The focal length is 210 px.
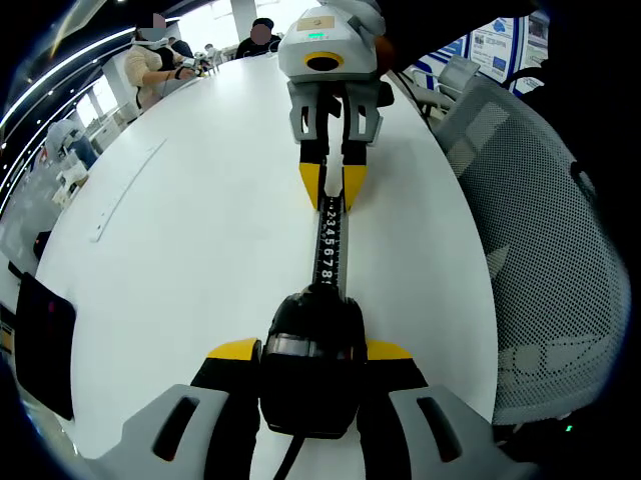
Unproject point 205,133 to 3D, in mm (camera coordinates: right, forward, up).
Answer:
(-229, 358, 229)

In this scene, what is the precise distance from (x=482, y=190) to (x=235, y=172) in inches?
14.22

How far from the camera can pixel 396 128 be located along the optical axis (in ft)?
1.046

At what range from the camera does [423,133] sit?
1.021 ft

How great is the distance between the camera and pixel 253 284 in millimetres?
186

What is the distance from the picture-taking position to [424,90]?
143.8cm

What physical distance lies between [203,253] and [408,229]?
22.1 cm

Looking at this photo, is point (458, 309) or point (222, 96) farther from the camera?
point (222, 96)

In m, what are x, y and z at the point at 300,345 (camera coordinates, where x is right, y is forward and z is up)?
(-0.006, 0.078, -0.041)

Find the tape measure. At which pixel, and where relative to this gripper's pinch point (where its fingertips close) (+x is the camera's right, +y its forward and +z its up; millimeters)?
[312,375], offset (-4, -43, 5)

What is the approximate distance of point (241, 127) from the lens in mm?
349

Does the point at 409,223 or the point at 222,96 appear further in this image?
the point at 222,96

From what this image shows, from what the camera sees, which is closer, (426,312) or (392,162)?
(426,312)

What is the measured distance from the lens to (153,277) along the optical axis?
191 millimetres

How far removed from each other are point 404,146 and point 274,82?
1.621 feet

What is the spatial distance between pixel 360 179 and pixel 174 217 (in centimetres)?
23.5

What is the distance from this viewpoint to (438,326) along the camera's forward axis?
0.528 feet

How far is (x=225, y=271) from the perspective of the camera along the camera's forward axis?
0.632ft
